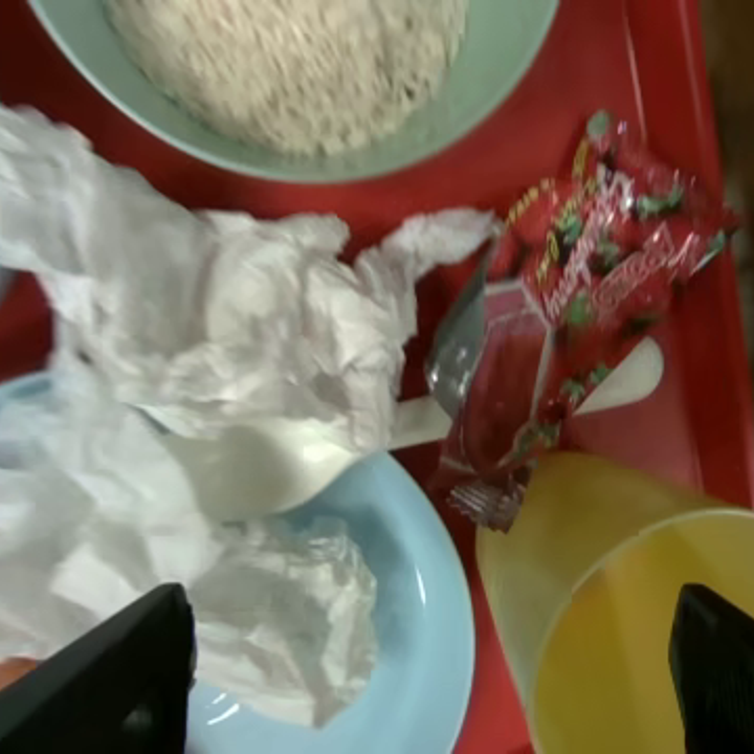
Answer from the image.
The red wrapper, as compared with the pale green bowl at pixel (x=124, y=84), is found further to the right in the image.
In image terms, the vertical direction the red wrapper must move to reach the pale green bowl at pixel (x=124, y=84) is up.
